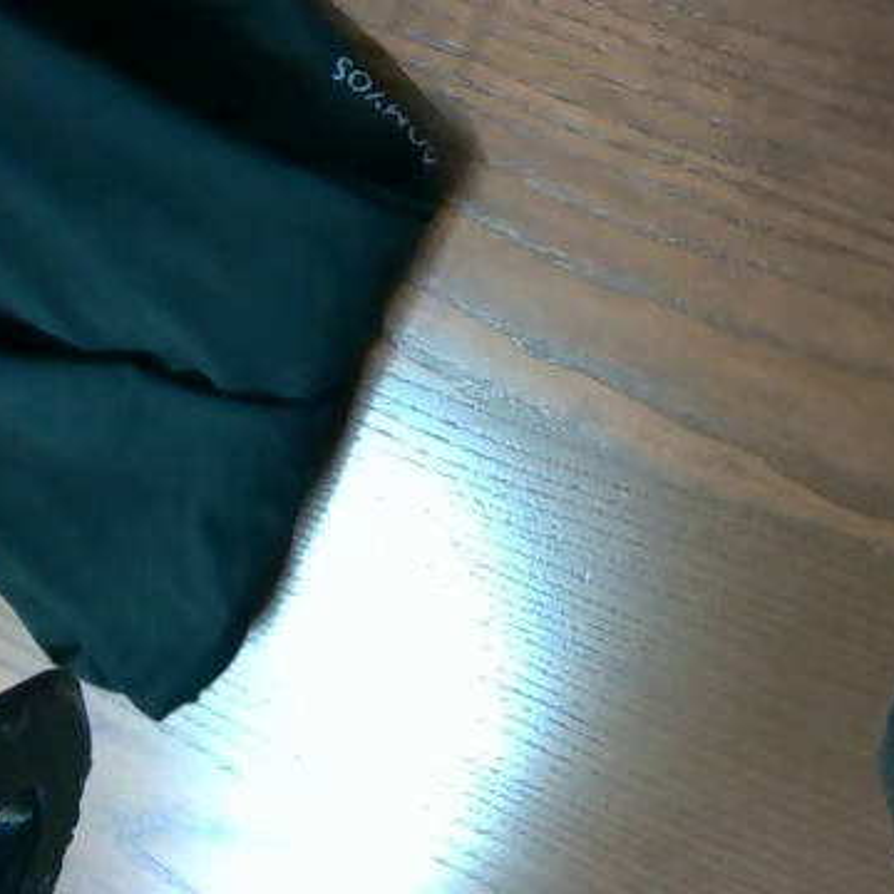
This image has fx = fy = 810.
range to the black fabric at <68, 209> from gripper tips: 222 millimetres
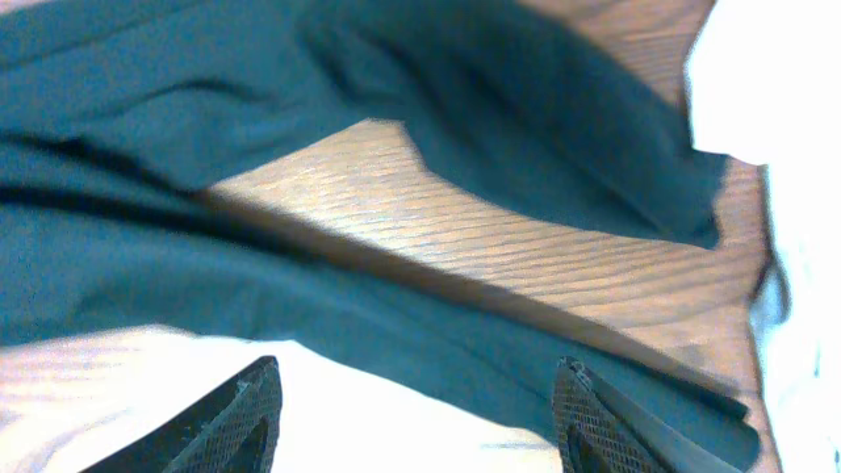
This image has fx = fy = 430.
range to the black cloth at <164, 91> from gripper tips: 236 millimetres
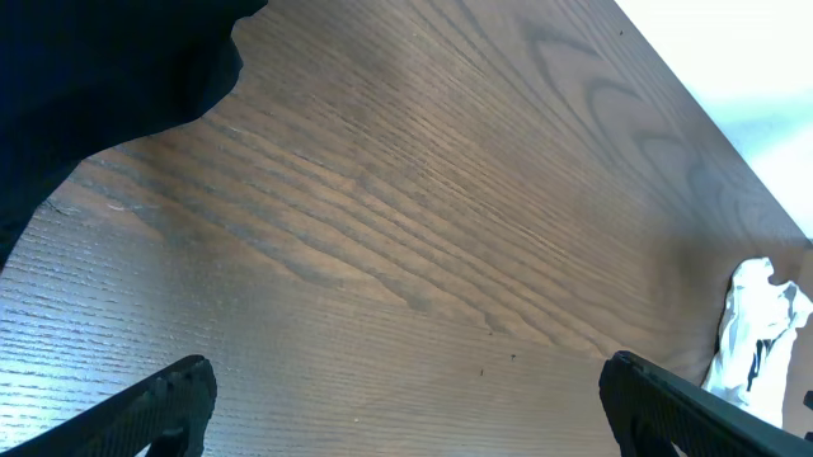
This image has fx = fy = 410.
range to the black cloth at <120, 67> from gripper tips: 128 millimetres
